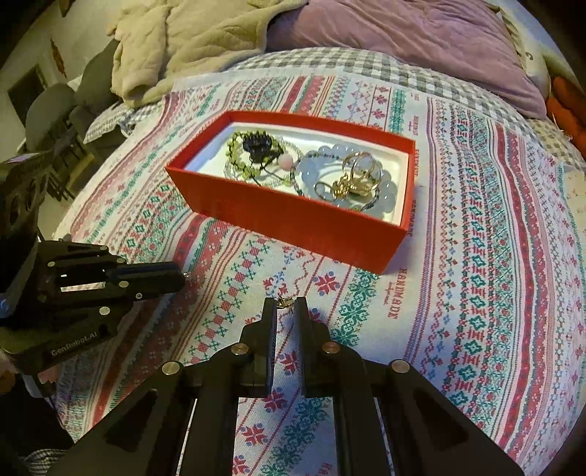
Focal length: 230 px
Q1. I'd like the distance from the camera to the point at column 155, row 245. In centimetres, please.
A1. The point at column 155, row 245 sits about 19.9 cm away.

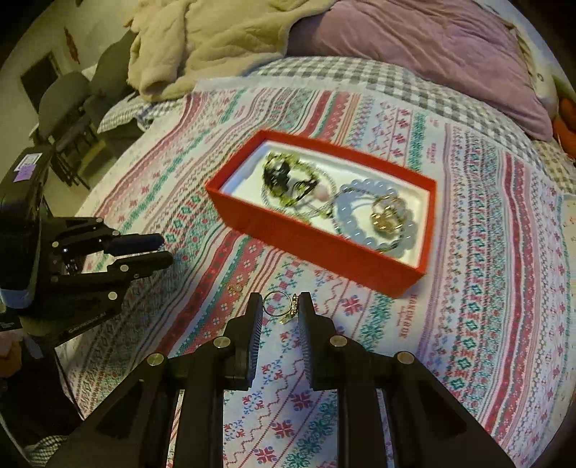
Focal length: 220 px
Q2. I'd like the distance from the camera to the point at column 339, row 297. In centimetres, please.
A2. The point at column 339, row 297 sits about 18.0 cm away.

